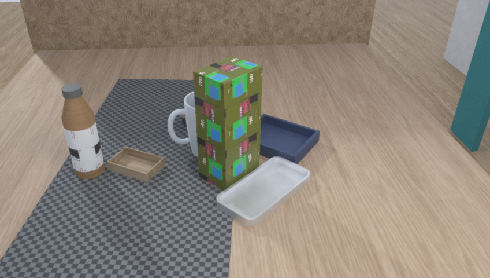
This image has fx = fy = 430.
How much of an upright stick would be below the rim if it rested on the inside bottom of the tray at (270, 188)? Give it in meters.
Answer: 0.010 meters
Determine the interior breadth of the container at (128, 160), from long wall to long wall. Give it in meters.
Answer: 0.049 meters
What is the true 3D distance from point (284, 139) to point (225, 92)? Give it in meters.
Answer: 0.261 meters
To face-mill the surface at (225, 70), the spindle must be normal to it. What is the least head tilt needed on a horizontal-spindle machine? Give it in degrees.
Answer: 90°
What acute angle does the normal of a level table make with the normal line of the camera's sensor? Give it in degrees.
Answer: 58°
